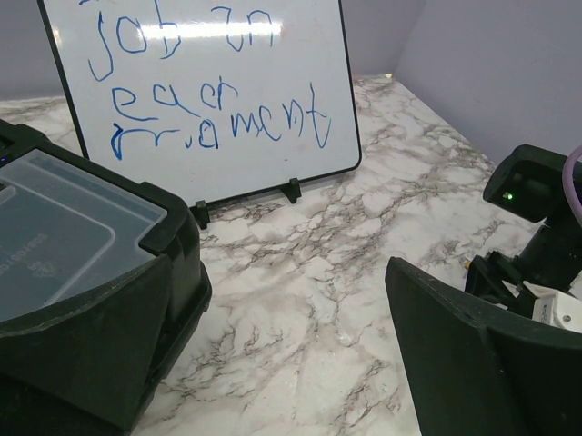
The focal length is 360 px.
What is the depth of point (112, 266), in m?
0.20
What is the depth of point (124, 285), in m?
0.11
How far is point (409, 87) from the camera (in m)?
0.98
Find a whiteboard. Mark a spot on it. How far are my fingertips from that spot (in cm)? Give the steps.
Where the fingertips would meet: pixel (278, 267), depth ≈ 14.9 cm
Whiteboard: pixel (209, 100), depth ≈ 47.4 cm
Forward = object depth − fingertip depth = 47.4 − 14.9 = 32.5 cm
Right of the fingertips ≈ -10.6 cm
Down from the fingertips ≈ -18.2 cm
Total distance = √(forward² + right² + down²) = √(32.5² + (-10.6)² + (-18.2)²) = 38.7 cm
